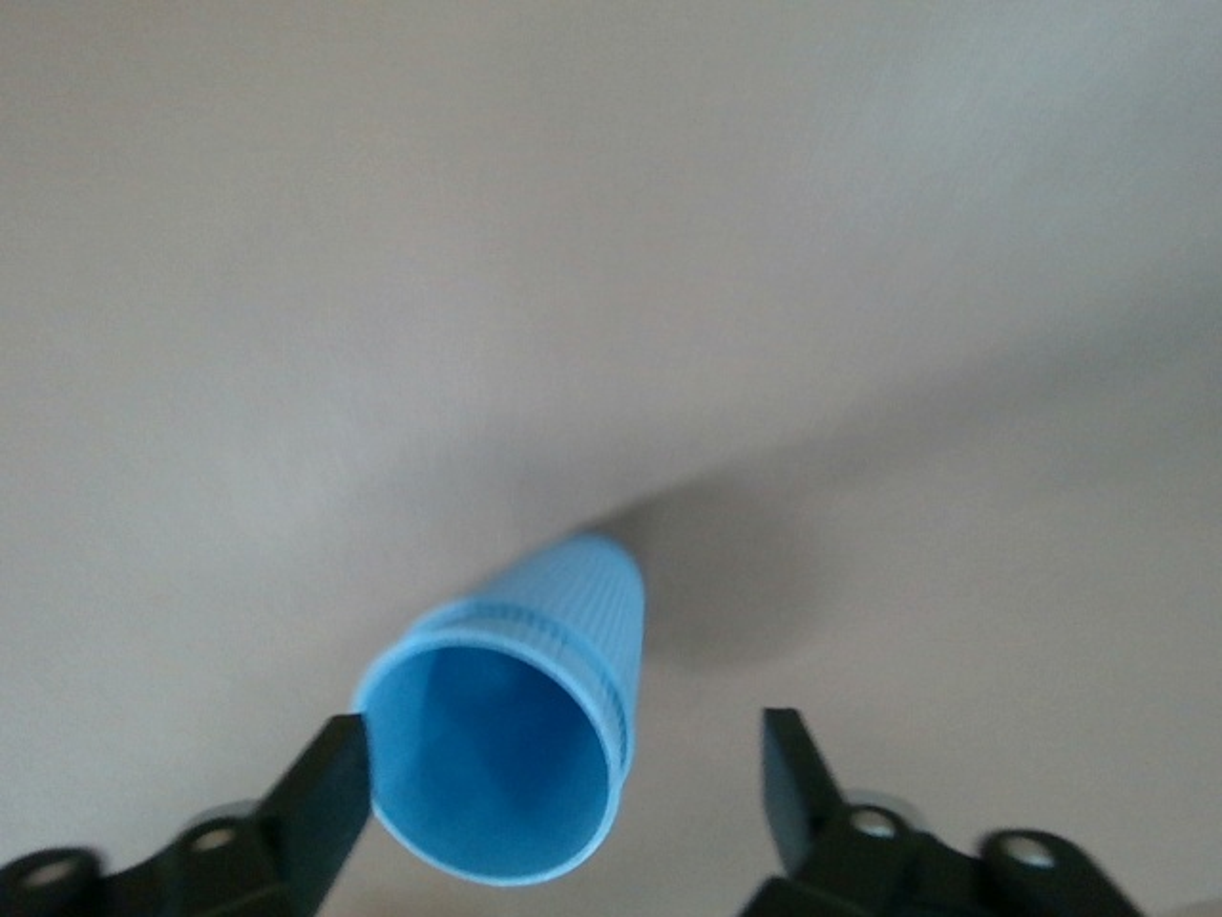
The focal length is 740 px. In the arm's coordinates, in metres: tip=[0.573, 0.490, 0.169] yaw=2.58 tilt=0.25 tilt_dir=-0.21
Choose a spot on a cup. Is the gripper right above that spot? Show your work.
Cup: pixel (514, 738)
Spot straight below the gripper: (675, 523)
Offset right in the image ≈ -0.046 m
Offset up in the image ≈ -0.060 m
Image right, in the arm's axes = (cos(yaw), sin(yaw)) = (cos(2.58), sin(2.58)) = (-0.846, 0.533)
Image up, in the arm's axes = (-sin(yaw), cos(yaw)) = (-0.533, -0.846)
Move = offset right × image right + offset up × image up = -0.046 × (-0.846, 0.533) + (-0.060) × (-0.533, -0.846) = (0.071, 0.026) m
New position = tip + move = (0.573, 0.490) + (0.071, 0.026) = (0.644, 0.516) m
Distance to move = √(0.071² + 0.026²) = 0.076 m
Lined up (within 0.02 m)? 0.076 ≥ 0.02, so no
